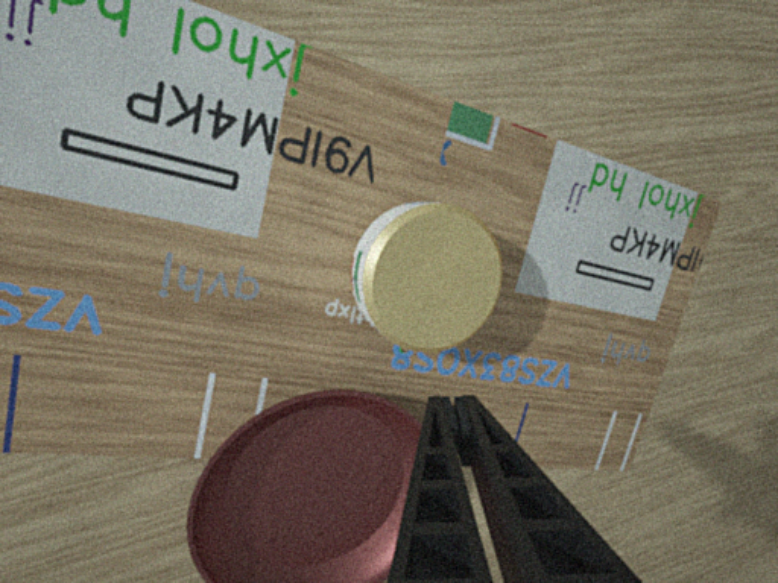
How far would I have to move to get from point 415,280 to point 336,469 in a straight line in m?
0.14 m.
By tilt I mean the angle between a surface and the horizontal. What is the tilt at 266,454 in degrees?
0 degrees.
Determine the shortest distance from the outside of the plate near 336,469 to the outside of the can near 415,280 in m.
0.03 m.
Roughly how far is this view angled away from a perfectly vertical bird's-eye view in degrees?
22 degrees.
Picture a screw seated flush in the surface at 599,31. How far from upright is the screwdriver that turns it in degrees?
0 degrees.
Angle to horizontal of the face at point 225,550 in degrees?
41 degrees.
